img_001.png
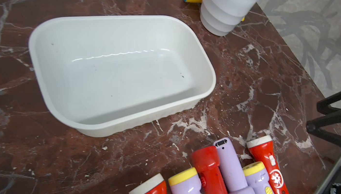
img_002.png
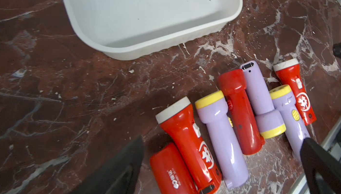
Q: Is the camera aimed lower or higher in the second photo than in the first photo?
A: lower
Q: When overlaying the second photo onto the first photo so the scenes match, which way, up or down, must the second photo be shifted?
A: down
